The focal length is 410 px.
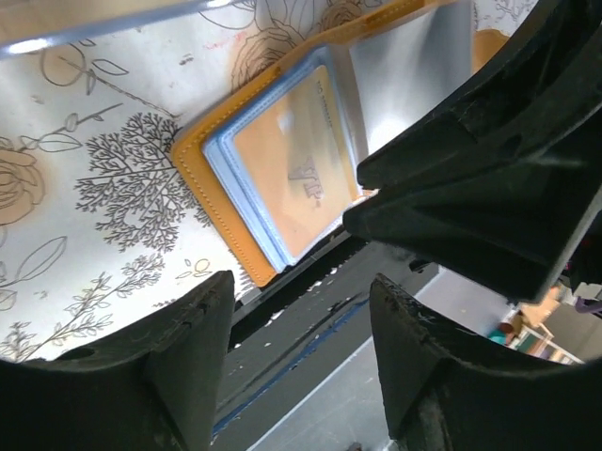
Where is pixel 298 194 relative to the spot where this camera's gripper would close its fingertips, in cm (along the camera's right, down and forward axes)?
(0.0, -3.6, 4.9)

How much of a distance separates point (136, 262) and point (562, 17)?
0.568 feet

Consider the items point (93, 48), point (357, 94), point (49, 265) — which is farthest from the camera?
point (357, 94)

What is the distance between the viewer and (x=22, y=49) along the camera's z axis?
11.0cm

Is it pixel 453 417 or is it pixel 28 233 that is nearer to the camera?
pixel 453 417

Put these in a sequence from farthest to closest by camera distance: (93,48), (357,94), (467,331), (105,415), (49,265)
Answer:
(357,94)
(49,265)
(93,48)
(467,331)
(105,415)

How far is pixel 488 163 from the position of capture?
120 millimetres

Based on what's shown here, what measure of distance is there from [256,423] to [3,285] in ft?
0.705

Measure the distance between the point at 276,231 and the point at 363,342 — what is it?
0.199 meters

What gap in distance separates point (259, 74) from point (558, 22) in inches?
4.09

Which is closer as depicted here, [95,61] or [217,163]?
[95,61]

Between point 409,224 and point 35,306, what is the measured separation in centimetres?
14.3

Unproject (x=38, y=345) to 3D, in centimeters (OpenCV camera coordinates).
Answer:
(-10.1, 4.6, 15.5)

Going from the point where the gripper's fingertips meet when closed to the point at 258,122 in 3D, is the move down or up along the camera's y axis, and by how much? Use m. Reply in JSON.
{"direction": "up", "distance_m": 0.062}

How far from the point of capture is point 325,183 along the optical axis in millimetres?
209

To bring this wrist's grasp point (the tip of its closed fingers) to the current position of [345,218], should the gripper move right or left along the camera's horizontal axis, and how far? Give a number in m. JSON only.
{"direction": "right", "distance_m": 0.020}

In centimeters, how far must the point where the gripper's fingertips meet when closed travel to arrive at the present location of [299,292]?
11.4

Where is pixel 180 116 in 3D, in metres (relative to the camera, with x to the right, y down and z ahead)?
(-0.045, -0.040, 0.150)

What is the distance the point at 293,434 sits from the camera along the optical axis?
1.171 ft

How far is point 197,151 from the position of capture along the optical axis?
0.158 m

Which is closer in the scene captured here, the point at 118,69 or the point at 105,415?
the point at 105,415

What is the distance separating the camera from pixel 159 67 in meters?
0.137

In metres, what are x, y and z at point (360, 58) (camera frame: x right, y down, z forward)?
(0.026, -0.071, 0.172)

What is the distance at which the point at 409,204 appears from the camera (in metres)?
0.150

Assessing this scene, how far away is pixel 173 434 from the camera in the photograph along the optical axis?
0.083 m

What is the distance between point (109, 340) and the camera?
0.083m

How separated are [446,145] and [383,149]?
0.087 ft
